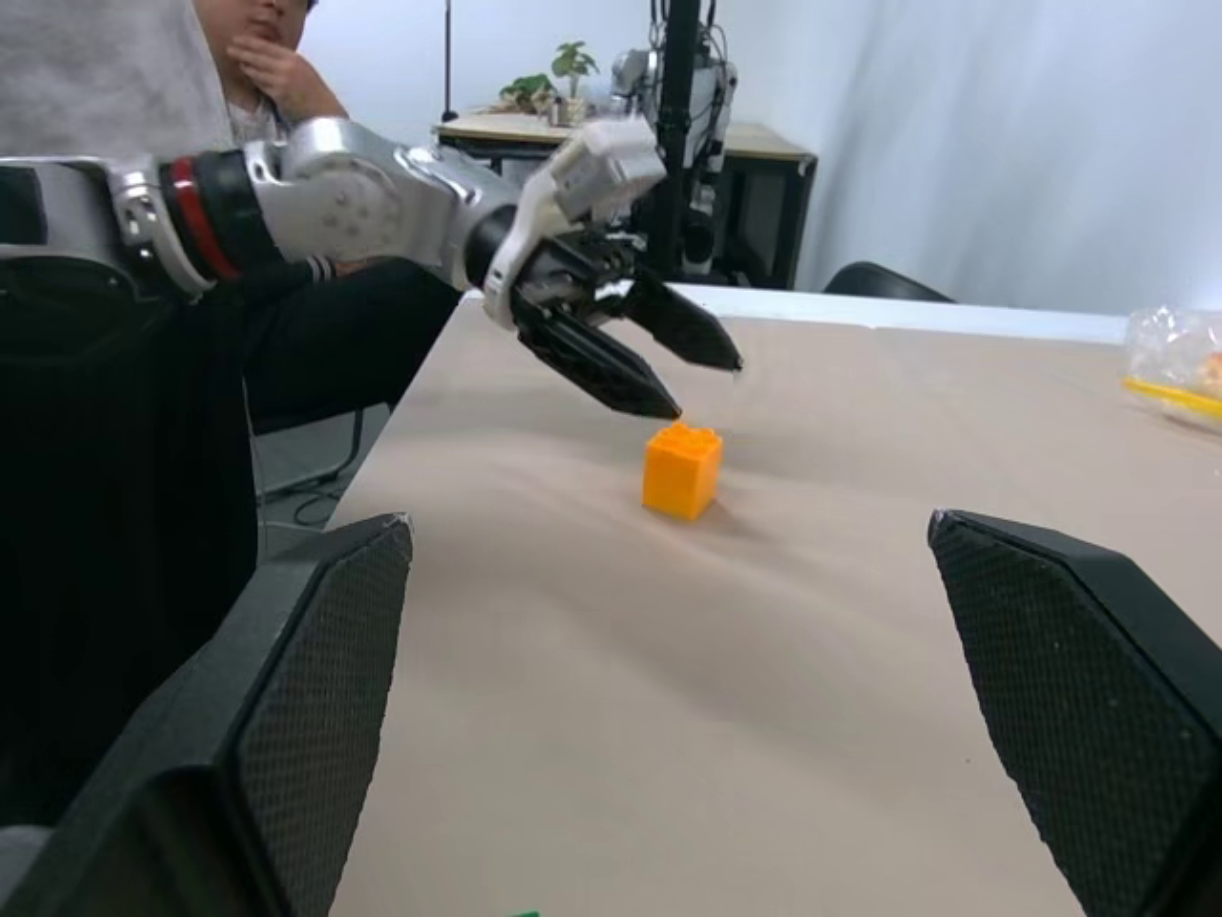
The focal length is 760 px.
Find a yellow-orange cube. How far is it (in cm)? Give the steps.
Location: (680, 457)
Edge pixels: (674, 514), (687, 427)
Size in the image = sqrt((687 - 674)^2 + (514 - 427)^2) = 88 px
True size ≈ 4.4 cm
Depth = focal length * true size / size in the image = 760 * 4.4 / 88 = 38.0 cm
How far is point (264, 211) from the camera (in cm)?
34.8
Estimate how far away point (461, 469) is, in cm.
40.8
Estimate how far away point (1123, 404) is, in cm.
59.0
